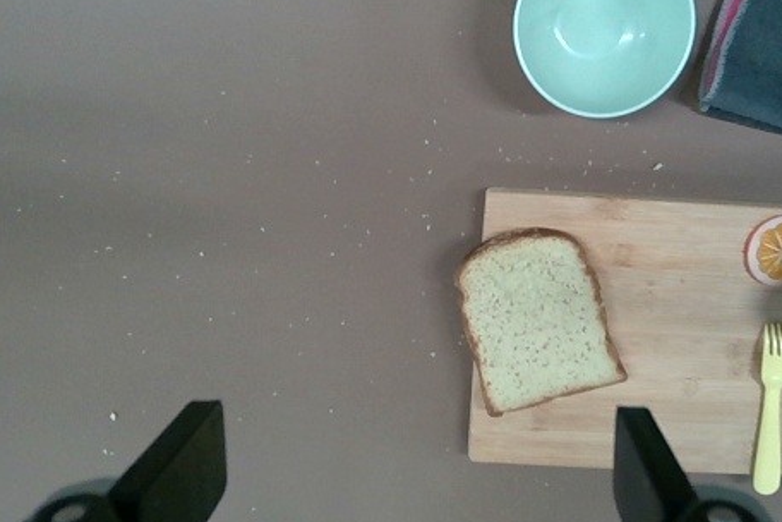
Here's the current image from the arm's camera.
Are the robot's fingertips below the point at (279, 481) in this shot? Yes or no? No.
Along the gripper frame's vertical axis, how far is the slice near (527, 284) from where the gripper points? Down by 2.3 in.
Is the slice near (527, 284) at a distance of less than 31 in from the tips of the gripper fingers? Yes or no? Yes.
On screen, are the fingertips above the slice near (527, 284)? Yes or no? No.
